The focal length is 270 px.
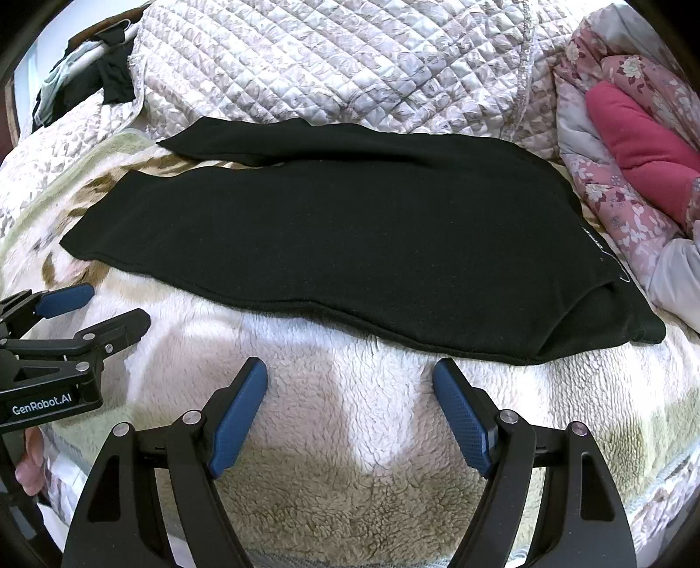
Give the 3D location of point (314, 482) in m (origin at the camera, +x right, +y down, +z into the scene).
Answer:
(-0.013, 0.072, 0.084)

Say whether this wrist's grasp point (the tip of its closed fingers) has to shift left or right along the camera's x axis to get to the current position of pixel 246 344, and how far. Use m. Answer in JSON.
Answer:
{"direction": "left", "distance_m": 0.051}

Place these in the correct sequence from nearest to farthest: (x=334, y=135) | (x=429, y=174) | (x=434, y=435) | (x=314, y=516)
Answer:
(x=314, y=516)
(x=434, y=435)
(x=429, y=174)
(x=334, y=135)

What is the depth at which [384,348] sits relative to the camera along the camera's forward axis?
12.2cm

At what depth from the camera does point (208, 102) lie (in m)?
0.364

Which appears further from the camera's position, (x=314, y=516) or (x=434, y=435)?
(x=434, y=435)

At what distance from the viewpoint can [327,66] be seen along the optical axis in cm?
32.4

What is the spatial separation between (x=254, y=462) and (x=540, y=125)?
57.1 cm

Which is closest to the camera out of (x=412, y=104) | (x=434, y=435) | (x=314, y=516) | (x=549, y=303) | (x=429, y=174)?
(x=314, y=516)

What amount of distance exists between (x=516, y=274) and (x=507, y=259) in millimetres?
12

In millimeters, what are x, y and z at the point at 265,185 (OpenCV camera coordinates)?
(-72, -93, 212)

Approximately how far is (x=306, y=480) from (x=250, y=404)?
3.7cm

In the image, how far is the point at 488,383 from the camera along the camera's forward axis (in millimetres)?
108

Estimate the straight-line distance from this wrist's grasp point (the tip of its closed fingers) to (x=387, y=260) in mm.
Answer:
61

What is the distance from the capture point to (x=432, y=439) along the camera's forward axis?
0.309 feet

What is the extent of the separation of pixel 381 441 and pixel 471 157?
286mm

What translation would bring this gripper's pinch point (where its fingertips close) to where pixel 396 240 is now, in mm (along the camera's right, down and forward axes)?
(28, -68, 29)

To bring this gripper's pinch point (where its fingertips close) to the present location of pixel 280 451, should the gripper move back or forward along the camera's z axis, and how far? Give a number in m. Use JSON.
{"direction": "back", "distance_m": 0.037}

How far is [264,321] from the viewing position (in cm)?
13.2

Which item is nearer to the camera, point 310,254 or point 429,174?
point 310,254

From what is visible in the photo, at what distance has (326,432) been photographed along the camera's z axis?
98mm

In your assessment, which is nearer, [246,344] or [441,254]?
[246,344]

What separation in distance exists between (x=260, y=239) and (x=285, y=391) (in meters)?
0.097

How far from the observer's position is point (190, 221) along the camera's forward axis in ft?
0.596

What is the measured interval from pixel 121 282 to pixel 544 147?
0.617 metres

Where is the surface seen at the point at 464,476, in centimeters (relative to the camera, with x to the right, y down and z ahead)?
(4.6, 7.3, 8.2)

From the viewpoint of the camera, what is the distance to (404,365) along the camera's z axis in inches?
4.58
